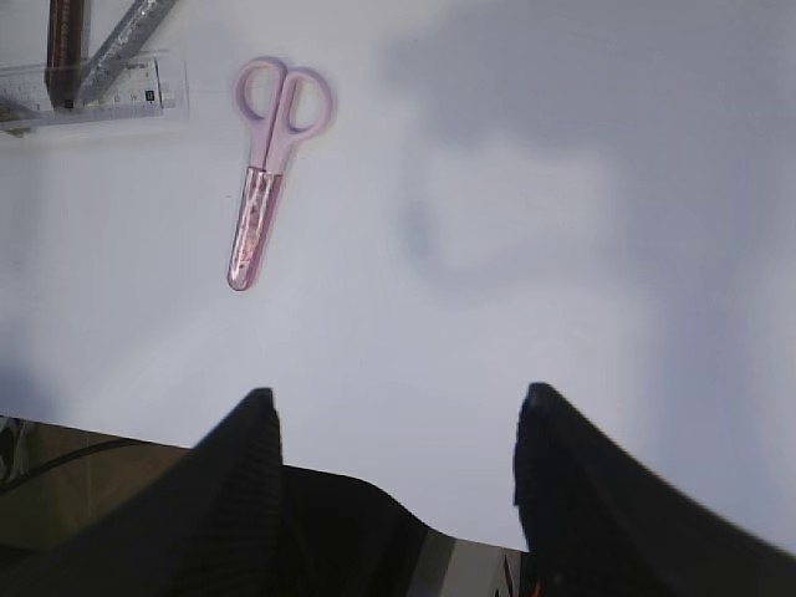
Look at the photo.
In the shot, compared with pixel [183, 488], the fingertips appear higher.
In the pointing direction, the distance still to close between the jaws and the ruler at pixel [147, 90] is 234 mm.
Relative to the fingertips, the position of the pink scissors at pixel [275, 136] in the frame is higher.
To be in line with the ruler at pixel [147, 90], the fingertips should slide 124 mm left.
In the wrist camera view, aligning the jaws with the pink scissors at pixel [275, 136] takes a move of 57 mm left and 8 mm up.
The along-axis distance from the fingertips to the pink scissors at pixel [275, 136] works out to 219 mm.
